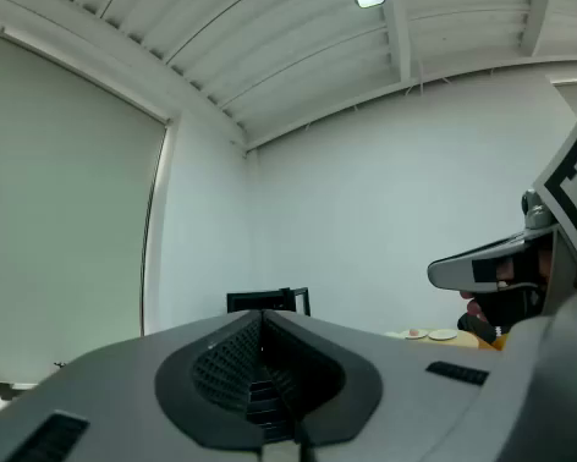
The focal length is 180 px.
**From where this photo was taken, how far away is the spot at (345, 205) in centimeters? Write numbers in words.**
one hundred seventy-eight centimetres

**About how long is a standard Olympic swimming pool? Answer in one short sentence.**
An Olympic swimming pool is 50 metres long.

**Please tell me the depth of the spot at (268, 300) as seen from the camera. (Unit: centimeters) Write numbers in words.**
one hundred twenty-one centimetres

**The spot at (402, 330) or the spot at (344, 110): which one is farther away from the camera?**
the spot at (344, 110)

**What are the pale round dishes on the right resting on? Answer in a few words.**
A yellow-orange surface

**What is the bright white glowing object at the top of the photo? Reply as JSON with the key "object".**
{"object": "ceiling light"}

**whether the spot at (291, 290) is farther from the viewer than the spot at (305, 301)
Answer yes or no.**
no

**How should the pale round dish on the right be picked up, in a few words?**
Grip its rim and keep it level

